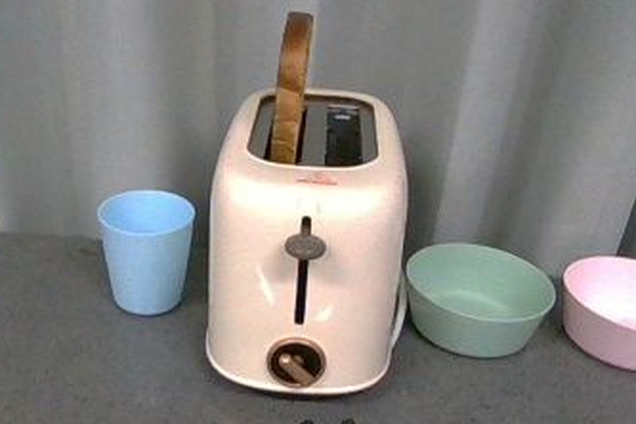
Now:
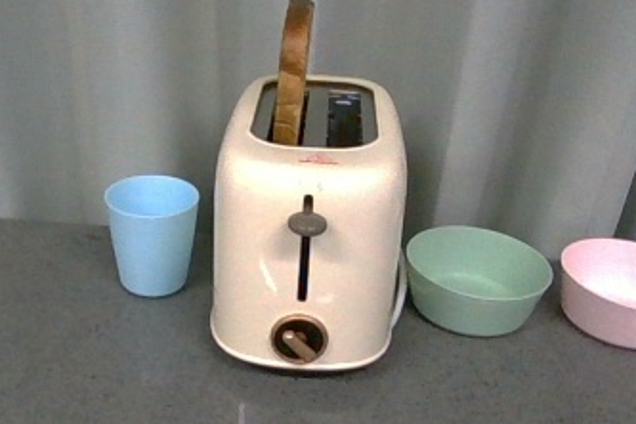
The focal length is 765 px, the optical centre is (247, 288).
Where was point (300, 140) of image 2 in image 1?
[298, 157]
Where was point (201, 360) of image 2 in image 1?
[196, 381]
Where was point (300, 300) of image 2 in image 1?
[298, 323]
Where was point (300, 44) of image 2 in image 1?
[299, 60]
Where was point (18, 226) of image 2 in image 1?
[10, 239]
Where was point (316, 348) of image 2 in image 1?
[313, 372]
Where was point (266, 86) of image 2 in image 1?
[263, 101]
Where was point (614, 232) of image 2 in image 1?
[617, 249]
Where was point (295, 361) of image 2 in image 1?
[292, 385]
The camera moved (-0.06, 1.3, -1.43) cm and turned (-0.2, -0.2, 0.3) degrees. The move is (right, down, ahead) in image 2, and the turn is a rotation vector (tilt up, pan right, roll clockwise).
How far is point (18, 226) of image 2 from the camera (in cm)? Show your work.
Same point in image 1: (10, 239)
Lens distortion: small
Without the rotation = (10, 239) rotated by (0.2, 0.2, -0.3) degrees = (13, 238)
Disparity in y = 238 − 226 = 12 px
Pixels from centre = 238 − 288 = -50 px
Depth = (focal length × move down − pixels from centre × move ahead) / disparity = (765 × 1.3 − (-50) × (-1.43)) / 12 = (994.5 − 71.5) / 12 = 923 / 12 = 76.9 cm
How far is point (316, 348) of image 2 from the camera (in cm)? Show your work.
Same point in image 1: (313, 372)
Lens distortion: small
Without the rotation = (313, 372) rotated by (0.2, 0.2, -0.3) degrees = (316, 369)
Disparity in y = 369 − 348 = 21 px
Pixels from centre = 369 − 288 = 81 px
Depth = (focal length × move down − pixels from centre × move ahead) / disparity = (765 × 1.3 − 81 × (-1.43)) / 21 = (994.5 − (-115.83)) / 21 = 1110.33 / 21 = 52.9 cm
